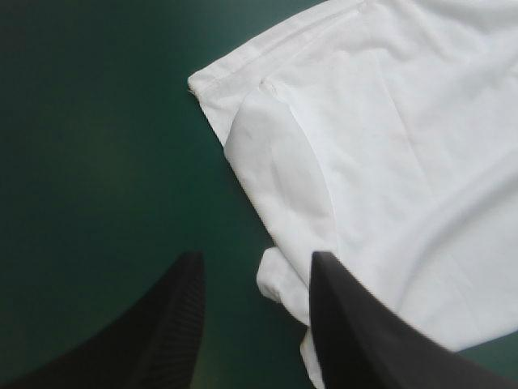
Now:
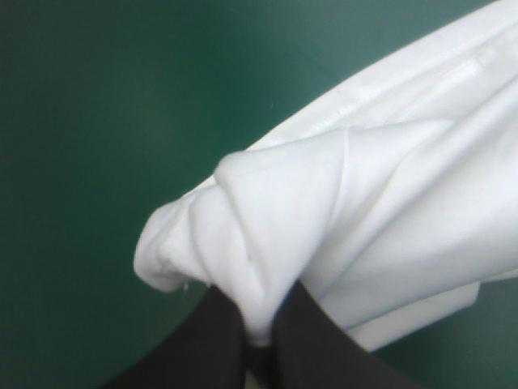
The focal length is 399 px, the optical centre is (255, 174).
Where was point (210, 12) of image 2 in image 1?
[213, 37]
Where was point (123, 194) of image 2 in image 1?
[150, 143]
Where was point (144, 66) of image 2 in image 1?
[167, 65]
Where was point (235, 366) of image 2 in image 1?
on the gripper
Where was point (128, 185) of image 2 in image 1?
[153, 138]
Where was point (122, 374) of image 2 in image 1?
on the gripper
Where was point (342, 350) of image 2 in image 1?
on the gripper
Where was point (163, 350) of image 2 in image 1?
on the gripper
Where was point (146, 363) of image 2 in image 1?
on the gripper
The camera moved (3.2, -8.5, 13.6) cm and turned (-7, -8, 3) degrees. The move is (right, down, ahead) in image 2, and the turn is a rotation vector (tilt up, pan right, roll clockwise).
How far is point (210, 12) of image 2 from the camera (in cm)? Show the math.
Match in image 1: (213, 37)
Lens distortion: small
Corrected for the turn = (213, 37) rotated by (7, 8, -3) degrees = (259, -18)
Disparity in x = 259 − 210 = 49 px
Pixels from centre = 259 − 255 = 4 px
Depth = (focal length × move right − pixels from centre × move ahead) / disparity = (399 × 3.2 − 4 × 13.6) / 49 = (1276.8 − 54.4) / 49 = 1222.4 / 49 = 24.9 cm
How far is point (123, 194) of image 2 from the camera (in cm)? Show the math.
Match in image 1: (150, 143)
Lens distortion: small
Corrected for the turn = (150, 143) rotated by (7, 8, -3) degrees = (204, 99)
Disparity in y = 99 − 194 = -95 px
Pixels from centre = 99 − 174 = -75 px
Depth = (focal length × move down − pixels from centre × move ahead) / disparity = (399 × (-8.5) − (-75) × 13.6) / (-95) = (-3391.5 − (-1020)) / (-95) = -2371.5 / (-95) = 25.0 cm
